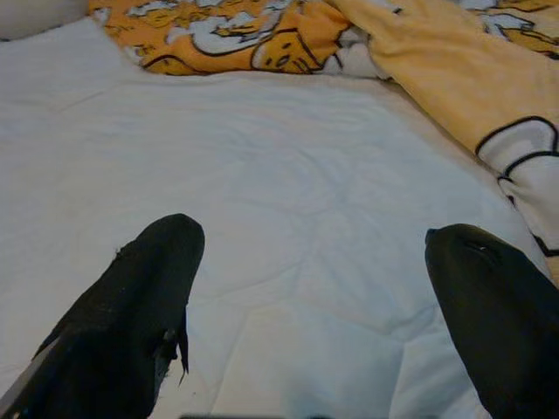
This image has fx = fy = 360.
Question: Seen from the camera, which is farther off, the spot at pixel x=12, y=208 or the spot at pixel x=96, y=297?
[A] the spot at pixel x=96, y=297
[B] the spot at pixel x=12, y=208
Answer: B

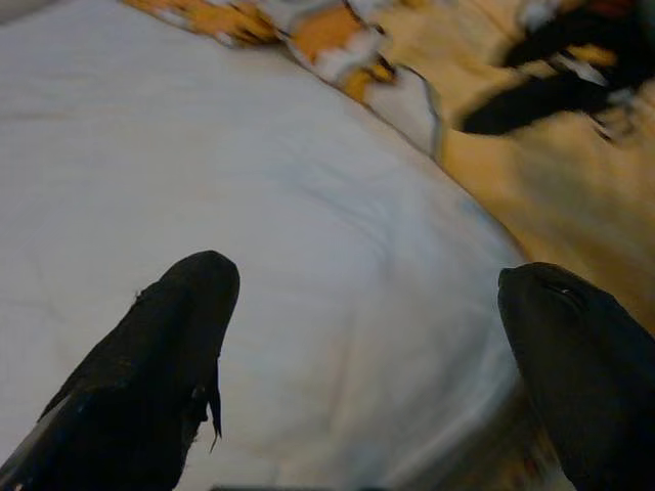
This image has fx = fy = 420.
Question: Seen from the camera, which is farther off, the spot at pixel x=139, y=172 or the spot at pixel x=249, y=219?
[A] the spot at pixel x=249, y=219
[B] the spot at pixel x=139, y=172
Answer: B

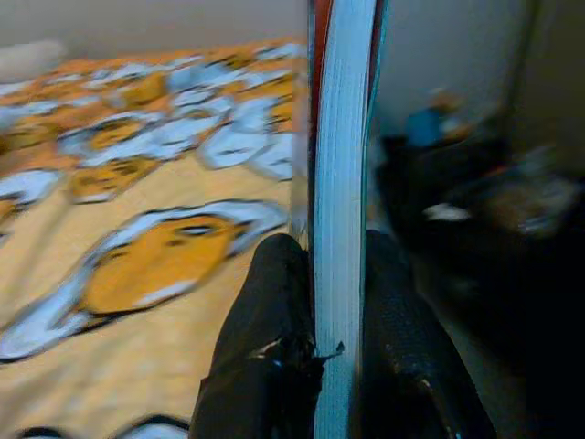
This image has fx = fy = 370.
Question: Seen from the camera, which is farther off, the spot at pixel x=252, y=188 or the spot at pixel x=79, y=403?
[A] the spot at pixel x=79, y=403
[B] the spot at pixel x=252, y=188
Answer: B

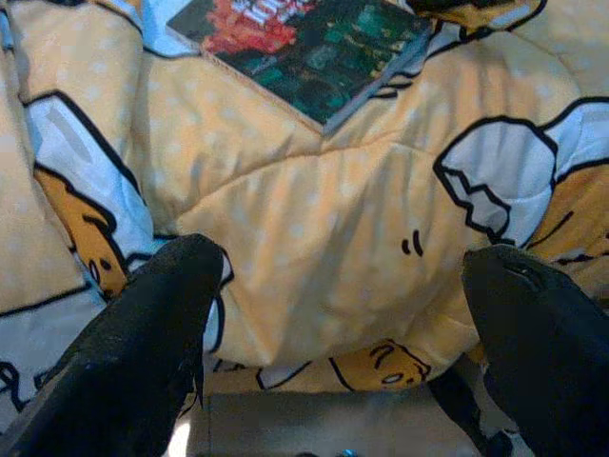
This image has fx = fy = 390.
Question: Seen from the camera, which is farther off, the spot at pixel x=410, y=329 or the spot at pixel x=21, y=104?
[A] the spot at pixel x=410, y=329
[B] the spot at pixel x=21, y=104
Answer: A

